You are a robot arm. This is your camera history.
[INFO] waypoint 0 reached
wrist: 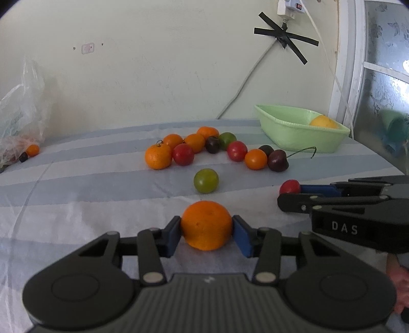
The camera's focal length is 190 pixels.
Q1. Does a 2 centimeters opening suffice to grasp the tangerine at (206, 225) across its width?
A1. No

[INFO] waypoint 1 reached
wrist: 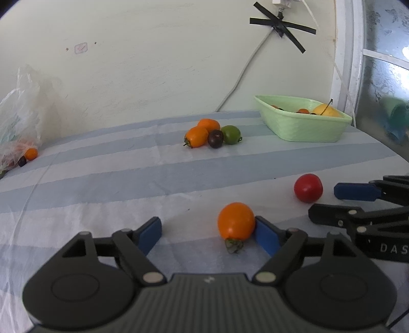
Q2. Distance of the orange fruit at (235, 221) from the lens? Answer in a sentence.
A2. The depth is 13.3 centimeters.

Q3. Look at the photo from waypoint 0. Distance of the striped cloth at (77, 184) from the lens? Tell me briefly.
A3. 21.0 centimeters, roughly.

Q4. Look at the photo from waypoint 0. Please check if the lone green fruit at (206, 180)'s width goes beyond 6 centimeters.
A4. No

